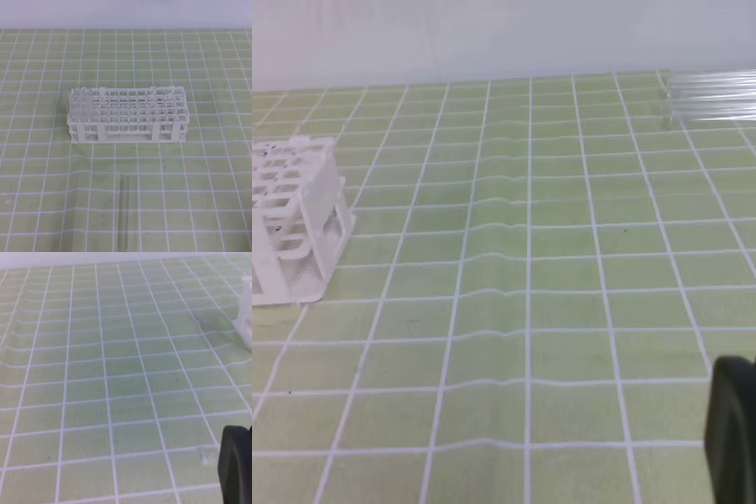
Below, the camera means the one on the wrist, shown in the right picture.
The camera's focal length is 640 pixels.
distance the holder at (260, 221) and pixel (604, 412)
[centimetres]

21.5 cm

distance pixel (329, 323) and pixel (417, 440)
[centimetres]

11.1 cm

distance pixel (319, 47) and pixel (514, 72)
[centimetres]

22.5 cm

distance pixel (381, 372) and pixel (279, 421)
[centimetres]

5.5 cm

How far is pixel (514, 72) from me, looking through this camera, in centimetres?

72.5 cm

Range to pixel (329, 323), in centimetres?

37.7 cm

